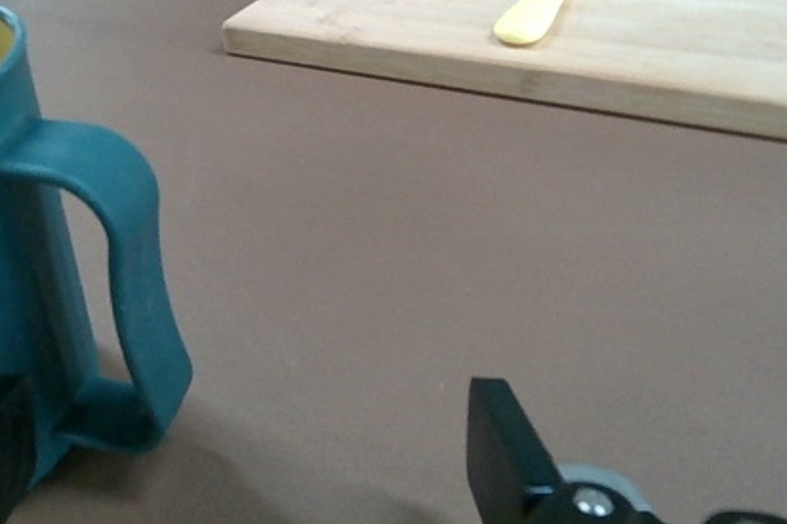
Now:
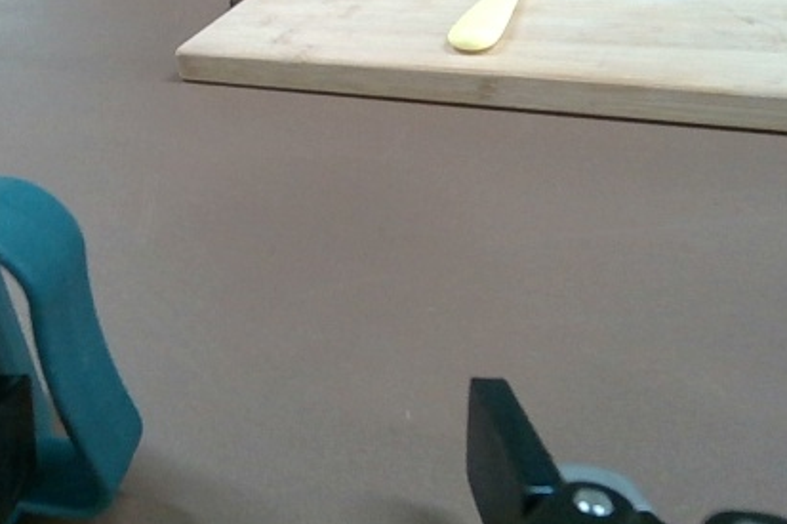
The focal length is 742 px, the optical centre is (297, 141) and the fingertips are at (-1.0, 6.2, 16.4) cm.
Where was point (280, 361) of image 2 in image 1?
[317, 327]
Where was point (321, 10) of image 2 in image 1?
out of view
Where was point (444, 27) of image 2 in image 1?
[490, 19]
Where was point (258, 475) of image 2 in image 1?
[296, 429]
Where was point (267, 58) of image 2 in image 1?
[313, 37]
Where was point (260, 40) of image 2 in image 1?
[306, 20]
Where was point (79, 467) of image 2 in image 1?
[132, 407]
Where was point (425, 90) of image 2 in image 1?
[468, 79]
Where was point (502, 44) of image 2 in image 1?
[547, 40]
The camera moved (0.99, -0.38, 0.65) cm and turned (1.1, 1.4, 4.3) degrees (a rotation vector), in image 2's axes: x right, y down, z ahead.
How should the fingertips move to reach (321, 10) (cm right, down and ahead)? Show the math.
Same point in image 1: out of view, so can't triangulate
Estimated depth: about 39.4 cm
Right of the camera = (x - centre x) * depth / focal length = (321 - 297) * 39.4 / 742 = 1.3 cm
Down from the camera = (y - centre y) * depth / focal length = (10 - 141) * 39.4 / 742 = -7.0 cm
From the fingertips = (right, down, depth) - fingertips = (1.3, -7.0, 39.4) - (-1.0, 6.2, 16.4) = (2.3, -13.2, 23.0) cm
Would closing now pinch that exact spot? no
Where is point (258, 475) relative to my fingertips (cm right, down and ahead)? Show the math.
Same point in image 1: (296, 429)
Lens distortion: small
Corrected for the turn = (296, 429) rotated by (-1.1, -1.4, -4.3) degrees = (300, 445)
Parallax in x = 300 - 258 = 42 px
Pixels from centre = 300 - 297 = 3 px
Depth = (focal length * move right - pixels from centre * move ahead) / parallax = (742 * 0.99 - 3 * 0.65) / 42 = (734.58 - 1.95) / 42 = 732.63 / 42 = 17.4 cm
Right of the camera = (x - centre x) * depth / focal length = (258 - 297) * 17.4 / 742 = -0.9 cm
Down from the camera = (y - centre y) * depth / focal length = (475 - 141) * 17.4 / 742 = 7.8 cm
From the fingertips = (right, down, depth) - fingertips = (-0.9, 7.8, 17.4) - (-1.0, 6.2, 16.4) = (0.1, 1.6, 1.0) cm
Would closing now pinch that exact spot? no
